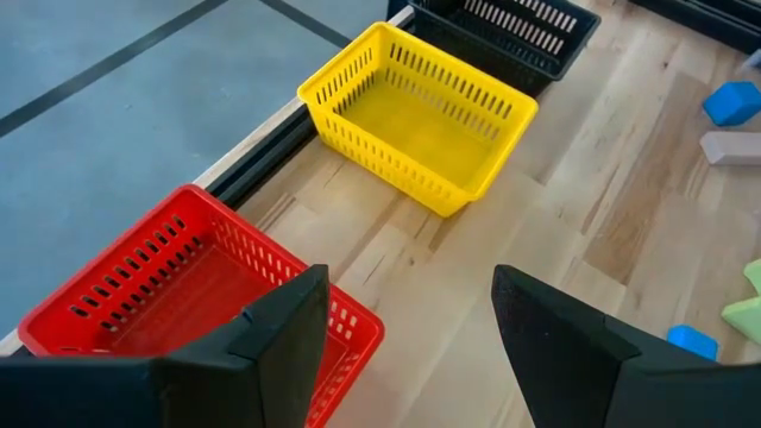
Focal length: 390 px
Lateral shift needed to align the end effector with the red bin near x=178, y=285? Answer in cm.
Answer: left by 14.9cm
